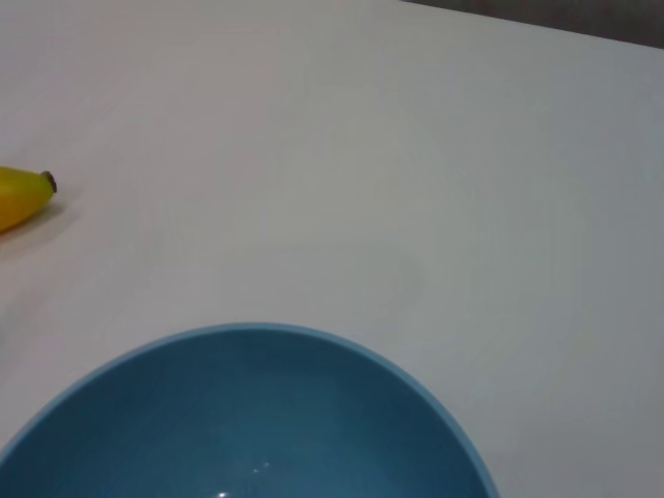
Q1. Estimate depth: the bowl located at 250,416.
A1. The depth is 23.1cm.

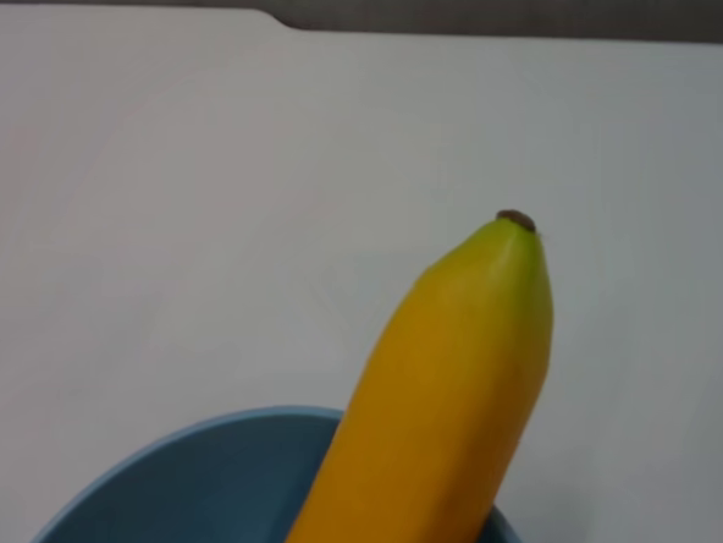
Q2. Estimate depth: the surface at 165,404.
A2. The depth is 32.4cm.

